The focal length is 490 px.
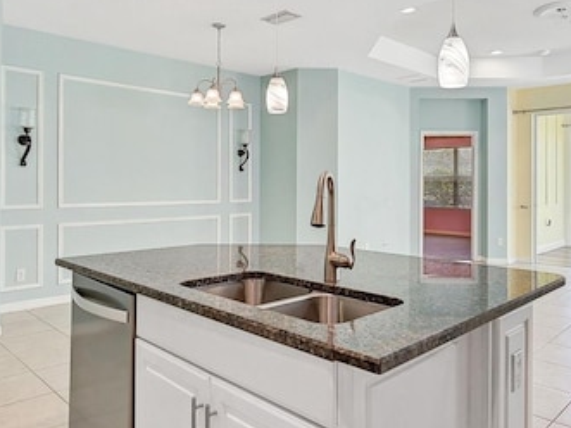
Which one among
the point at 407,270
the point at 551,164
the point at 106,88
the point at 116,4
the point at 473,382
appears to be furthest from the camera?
the point at 551,164

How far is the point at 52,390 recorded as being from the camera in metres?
3.06

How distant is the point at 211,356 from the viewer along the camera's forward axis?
4.89 feet

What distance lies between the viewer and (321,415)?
117 centimetres

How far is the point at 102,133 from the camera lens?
519 centimetres

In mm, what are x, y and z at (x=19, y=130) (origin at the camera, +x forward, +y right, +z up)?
(4639, -2476, 795)

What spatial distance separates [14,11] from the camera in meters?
4.14

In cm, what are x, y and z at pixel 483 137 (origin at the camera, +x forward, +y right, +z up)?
(737, 302, 118)

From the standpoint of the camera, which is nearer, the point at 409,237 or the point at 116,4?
the point at 116,4

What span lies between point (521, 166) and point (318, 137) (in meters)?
3.52

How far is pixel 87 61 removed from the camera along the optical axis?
503 centimetres

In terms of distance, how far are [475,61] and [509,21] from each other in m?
1.79

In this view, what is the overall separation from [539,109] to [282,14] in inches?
194

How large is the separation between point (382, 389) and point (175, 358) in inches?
28.9

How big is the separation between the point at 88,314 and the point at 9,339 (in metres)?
2.36

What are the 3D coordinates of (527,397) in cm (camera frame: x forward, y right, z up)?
(172, 83, -62)

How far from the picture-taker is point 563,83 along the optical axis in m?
6.91

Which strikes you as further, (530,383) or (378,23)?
(378,23)

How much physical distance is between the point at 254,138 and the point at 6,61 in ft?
9.79

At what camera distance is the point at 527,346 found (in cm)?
172

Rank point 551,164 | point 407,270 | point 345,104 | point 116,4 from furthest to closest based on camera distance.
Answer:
point 551,164 → point 345,104 → point 116,4 → point 407,270

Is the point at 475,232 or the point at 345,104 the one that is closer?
the point at 345,104

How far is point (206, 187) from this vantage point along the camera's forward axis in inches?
241
